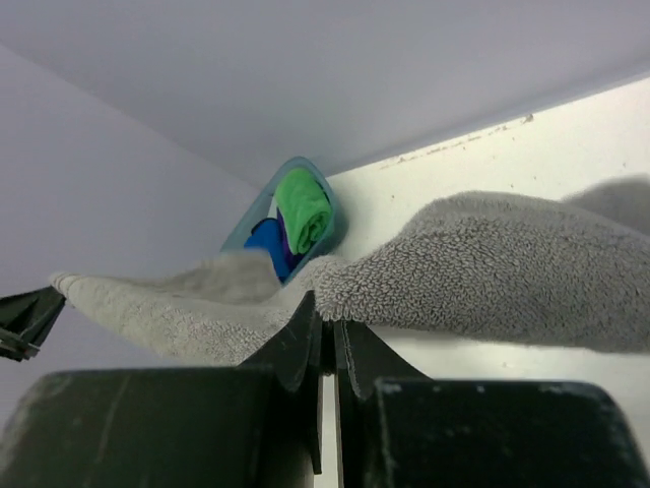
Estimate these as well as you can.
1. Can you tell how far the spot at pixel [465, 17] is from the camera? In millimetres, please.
The estimated depth of the spot at pixel [465, 17] from the camera is 483 millimetres.
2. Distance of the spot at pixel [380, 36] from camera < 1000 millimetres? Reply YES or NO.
YES.
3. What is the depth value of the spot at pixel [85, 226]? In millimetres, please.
The camera is separated from the spot at pixel [85, 226] by 781 millimetres.
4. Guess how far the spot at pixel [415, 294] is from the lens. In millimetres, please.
The estimated depth of the spot at pixel [415, 294] from the camera is 118 millimetres.
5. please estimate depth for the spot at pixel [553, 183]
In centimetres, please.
The spot at pixel [553, 183] has a depth from the camera of 52.2 centimetres.
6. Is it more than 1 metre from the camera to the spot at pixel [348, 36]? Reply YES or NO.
NO.
